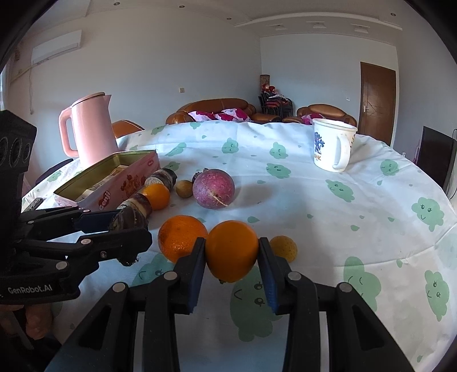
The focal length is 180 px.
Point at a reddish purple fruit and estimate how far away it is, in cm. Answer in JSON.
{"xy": [213, 189], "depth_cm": 19.8}
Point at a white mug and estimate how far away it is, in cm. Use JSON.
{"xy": [334, 137], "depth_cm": 27.2}
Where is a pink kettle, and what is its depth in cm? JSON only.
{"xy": [91, 128], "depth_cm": 35.2}
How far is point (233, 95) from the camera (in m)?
3.441
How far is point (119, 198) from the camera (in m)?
0.239
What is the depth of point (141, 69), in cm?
190.3
